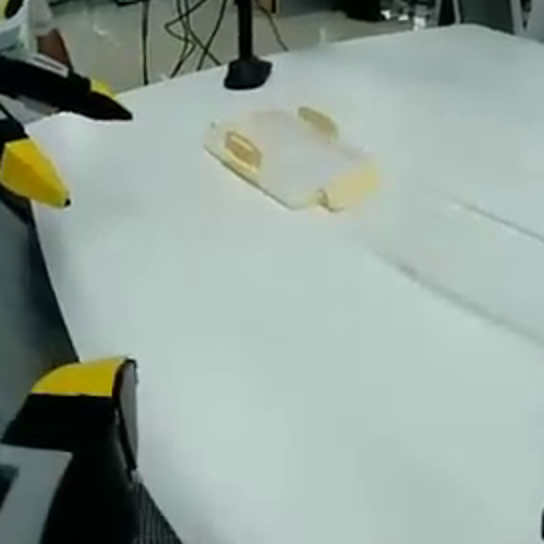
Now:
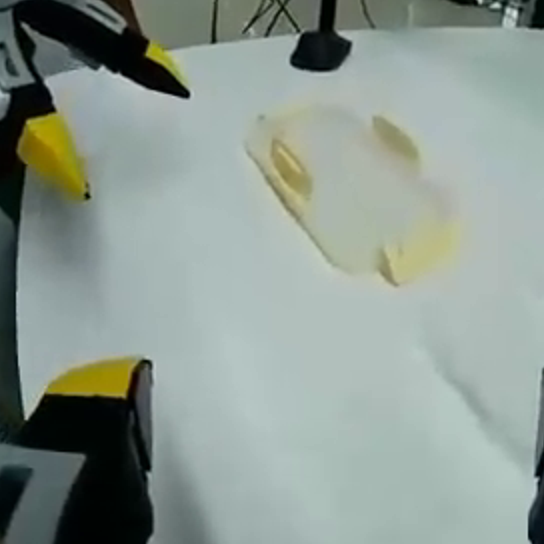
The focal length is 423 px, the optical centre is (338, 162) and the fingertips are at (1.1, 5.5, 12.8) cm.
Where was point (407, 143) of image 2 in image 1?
[328, 122]
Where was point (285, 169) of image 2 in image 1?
[239, 151]
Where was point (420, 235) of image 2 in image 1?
[349, 179]
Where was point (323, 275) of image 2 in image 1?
[279, 213]
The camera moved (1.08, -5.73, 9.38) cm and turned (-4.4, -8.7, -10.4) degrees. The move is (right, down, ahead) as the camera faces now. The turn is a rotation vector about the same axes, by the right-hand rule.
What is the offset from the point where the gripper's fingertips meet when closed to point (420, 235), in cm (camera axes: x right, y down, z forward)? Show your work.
In image 1: (349, 179)
Lens distortion: small
Without the rotation = (349, 179) rotated by (4.4, 8.7, 10.4) degrees = (413, 154)
Parallax in y = 154 - 235 = -81 px
Pixels from centre = 154 - 162 = -8 px
Depth = (focal length * move down - pixels from centre * move ahead) / parallax = (423 * (-5.73) - (-8) * 9.38) / (-81) = (-2423.79 - (-75.04)) / (-81) = -2348.75 / (-81) = 29.0 cm
Right of the camera = (x - centre x) * depth / focal length = (420 - 338) * 29.0 / 423 = 5.6 cm
Down from the camera = (y - centre y) * depth / focal length = (235 - 162) * 29.0 / 423 = 5.0 cm
Offset = (right, down, depth) - fingertips = (5.6, 5.0, 29.0) - (1.1, 5.5, 12.8) = (4.5, -0.5, 16.2) cm
Would the fingertips close on that exact spot? no
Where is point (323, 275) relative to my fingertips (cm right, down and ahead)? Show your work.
In image 1: (279, 213)
Lens distortion: small
Without the rotation = (279, 213) rotated by (4.4, 8.7, 10.4) degrees = (338, 175)
Parallax in y = 175 - 275 = -100 px
Pixels from centre = 175 - 162 = 13 px
Depth = (focal length * move down - pixels from centre * move ahead) / parallax = (423 * (-5.73) - 13 * 9.38) / (-100) = (-2423.79 - 121.94) / (-100) = -2545.73 / (-100) = 25.5 cm
Right of the camera: about -1.0 cm
Down from the camera: about 6.9 cm
Offset = (right, down, depth) - fingertips = (-1.0, 6.9, 25.5) - (1.1, 5.5, 12.8) = (-2.1, 1.4, 12.7) cm
Would the fingertips close on that exact spot? no
